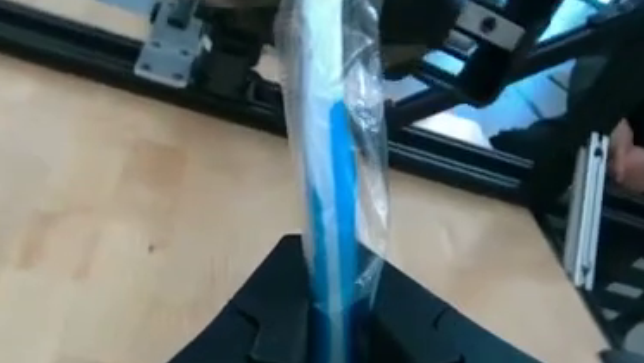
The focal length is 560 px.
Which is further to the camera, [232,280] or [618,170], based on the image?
[618,170]

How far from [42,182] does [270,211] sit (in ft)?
0.56

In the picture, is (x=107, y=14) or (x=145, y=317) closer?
(x=145, y=317)

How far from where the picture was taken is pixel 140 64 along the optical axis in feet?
1.63

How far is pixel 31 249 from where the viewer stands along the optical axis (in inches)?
12.90

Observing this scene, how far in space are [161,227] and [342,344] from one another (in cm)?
32.7

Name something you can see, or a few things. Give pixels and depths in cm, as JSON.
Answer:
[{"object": "wrapped blue toothbrush", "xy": [332, 137], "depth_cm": 8.6}]

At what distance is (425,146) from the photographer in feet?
2.03

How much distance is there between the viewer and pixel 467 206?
0.58m

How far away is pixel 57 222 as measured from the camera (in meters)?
0.35

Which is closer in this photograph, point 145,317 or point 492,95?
point 492,95

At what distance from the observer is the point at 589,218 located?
0.56m

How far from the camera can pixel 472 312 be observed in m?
0.45

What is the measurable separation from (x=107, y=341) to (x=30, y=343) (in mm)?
40

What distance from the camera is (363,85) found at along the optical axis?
0.09 m

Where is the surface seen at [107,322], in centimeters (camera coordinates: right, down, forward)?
(-12.3, 8.1, 31.2)

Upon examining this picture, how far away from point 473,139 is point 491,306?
27.3cm

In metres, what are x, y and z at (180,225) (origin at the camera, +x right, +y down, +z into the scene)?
(-0.102, 0.032, 0.395)
